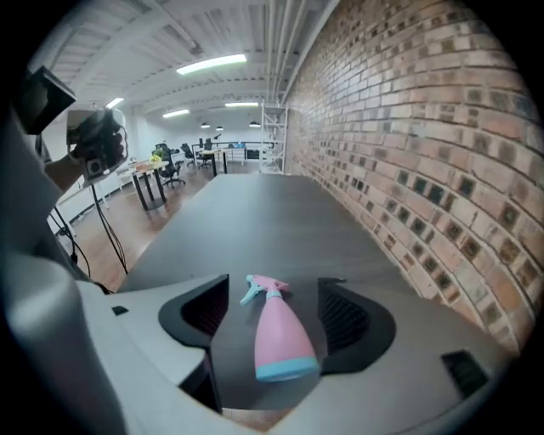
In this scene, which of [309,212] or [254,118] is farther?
[254,118]

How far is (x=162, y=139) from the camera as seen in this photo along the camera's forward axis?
169.57 inches

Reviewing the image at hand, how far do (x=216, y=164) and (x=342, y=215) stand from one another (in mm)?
5705

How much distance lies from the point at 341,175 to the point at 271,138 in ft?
12.310

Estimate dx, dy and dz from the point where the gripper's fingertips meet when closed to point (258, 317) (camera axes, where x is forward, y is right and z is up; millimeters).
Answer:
(105, -19, -152)

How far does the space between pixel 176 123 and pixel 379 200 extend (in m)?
7.181

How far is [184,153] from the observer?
435.1 centimetres

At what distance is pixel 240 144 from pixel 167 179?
3043 millimetres

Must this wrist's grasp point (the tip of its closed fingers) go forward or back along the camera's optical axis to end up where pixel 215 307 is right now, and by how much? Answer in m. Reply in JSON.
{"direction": "back", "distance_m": 0.041}

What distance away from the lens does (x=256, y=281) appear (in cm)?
26.4

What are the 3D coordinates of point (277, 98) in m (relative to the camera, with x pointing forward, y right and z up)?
(3.458, 0.185, 3.886)

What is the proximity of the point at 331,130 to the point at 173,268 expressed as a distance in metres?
1.232

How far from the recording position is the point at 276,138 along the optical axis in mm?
3696

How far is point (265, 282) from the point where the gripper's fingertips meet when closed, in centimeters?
18.3

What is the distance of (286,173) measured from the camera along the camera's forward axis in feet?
10.353

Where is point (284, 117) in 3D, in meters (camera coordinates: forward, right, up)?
(2.969, 0.331, 2.600)

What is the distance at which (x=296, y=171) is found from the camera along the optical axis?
206.7cm

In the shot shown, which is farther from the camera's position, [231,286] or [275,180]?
[275,180]

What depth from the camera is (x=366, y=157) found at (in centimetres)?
52.5

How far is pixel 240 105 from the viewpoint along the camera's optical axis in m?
4.046

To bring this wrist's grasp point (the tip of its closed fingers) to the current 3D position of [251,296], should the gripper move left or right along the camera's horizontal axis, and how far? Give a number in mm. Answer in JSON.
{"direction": "left", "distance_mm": 35}

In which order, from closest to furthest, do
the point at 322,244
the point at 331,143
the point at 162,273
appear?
the point at 162,273 < the point at 322,244 < the point at 331,143

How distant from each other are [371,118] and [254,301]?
85.9 centimetres

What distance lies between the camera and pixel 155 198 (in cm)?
242.4

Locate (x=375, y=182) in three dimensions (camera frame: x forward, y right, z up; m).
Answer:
(0.486, 0.474, 0.146)

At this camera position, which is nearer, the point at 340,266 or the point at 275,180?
the point at 340,266

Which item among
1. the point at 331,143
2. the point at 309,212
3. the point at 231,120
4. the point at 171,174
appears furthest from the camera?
the point at 231,120
